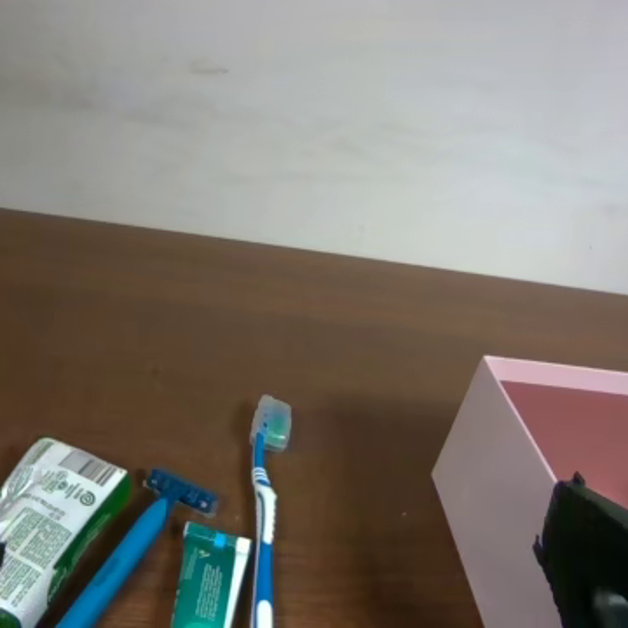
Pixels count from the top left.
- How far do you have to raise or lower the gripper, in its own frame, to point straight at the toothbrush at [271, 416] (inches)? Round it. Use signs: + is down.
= 6
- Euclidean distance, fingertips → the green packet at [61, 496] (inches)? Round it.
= 8
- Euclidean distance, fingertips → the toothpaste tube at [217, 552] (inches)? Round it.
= 8
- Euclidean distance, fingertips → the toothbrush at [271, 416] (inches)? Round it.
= 10
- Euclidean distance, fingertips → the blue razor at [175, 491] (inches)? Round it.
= 9
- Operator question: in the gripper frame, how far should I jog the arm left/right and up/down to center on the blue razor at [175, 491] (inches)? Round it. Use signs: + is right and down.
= (-2, 6)
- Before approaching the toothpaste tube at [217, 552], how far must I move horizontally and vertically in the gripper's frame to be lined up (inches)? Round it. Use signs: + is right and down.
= (-1, 6)
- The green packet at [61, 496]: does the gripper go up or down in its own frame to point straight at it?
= down
